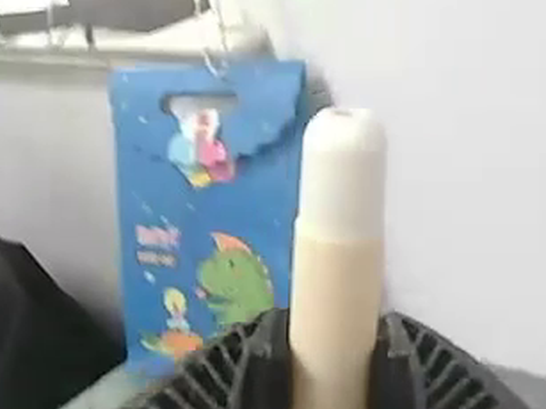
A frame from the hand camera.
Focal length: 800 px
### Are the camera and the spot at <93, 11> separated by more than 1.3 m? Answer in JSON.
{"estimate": false}

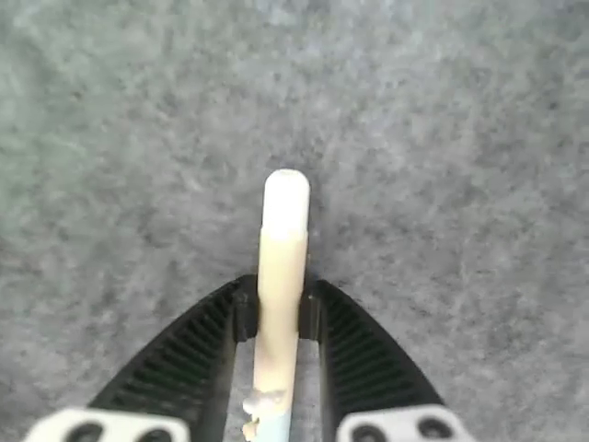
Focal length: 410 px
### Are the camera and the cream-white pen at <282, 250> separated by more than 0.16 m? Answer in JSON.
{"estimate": false}

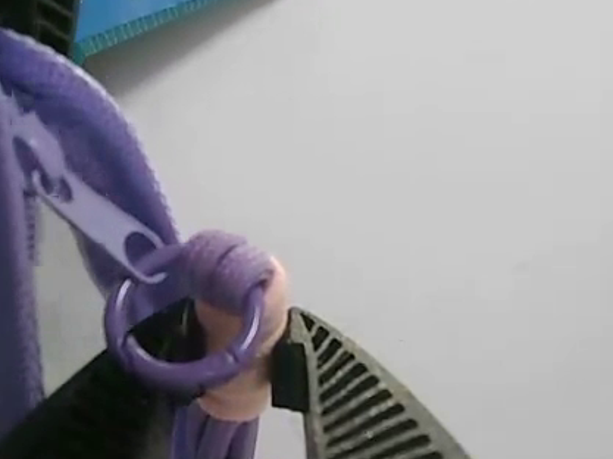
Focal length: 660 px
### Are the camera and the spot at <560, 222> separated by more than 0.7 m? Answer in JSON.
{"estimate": false}

